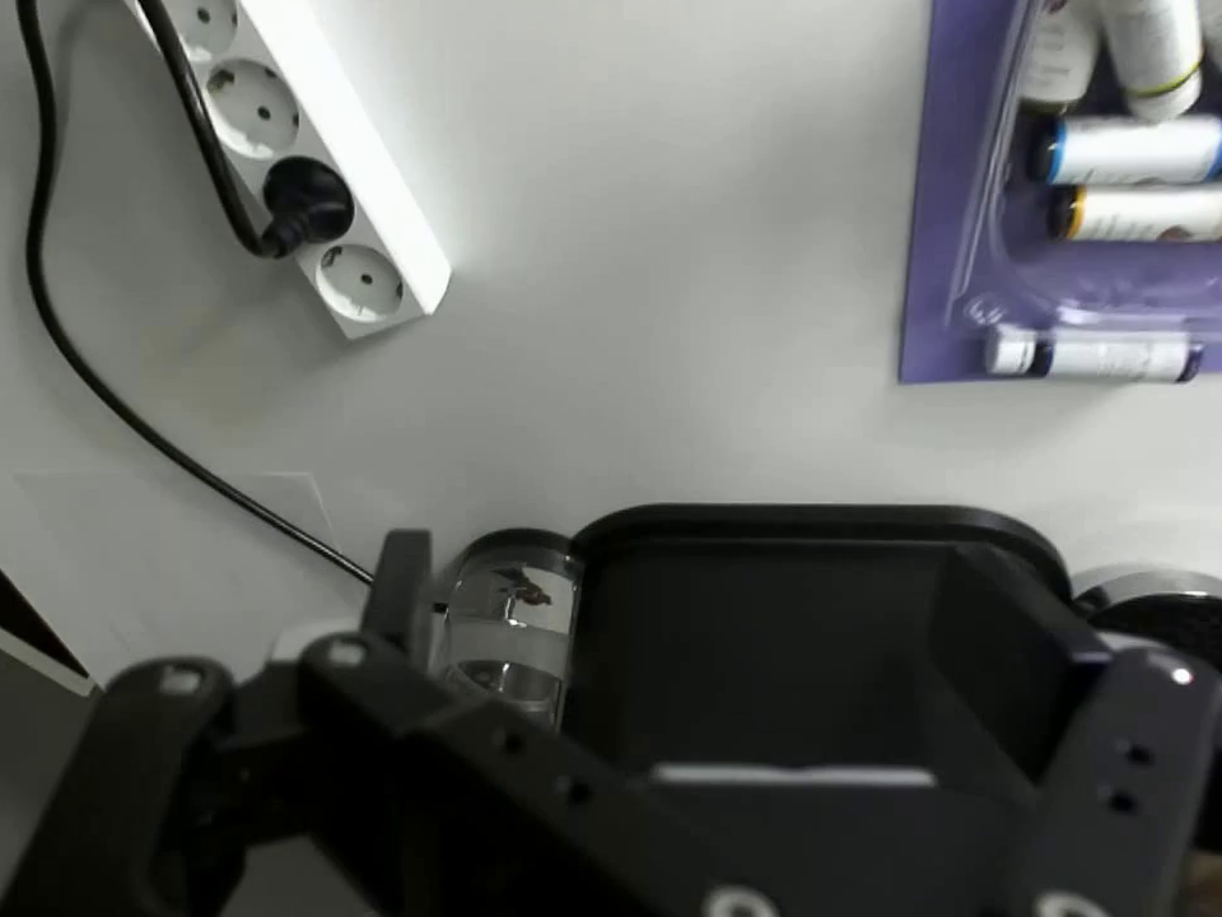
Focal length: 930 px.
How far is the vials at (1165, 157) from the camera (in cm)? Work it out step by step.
Real span ≈ 2.2 cm
Opposite edges: (1165, 121), (1165, 184)
Span in the image = 184 − 121 = 63 px
Distance = focal length × real span ÷ span in the image = 930 × 2.2 ÷ 63 = 32.5 cm
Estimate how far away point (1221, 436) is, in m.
0.435
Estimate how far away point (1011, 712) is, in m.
0.136
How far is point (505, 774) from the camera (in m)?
0.086
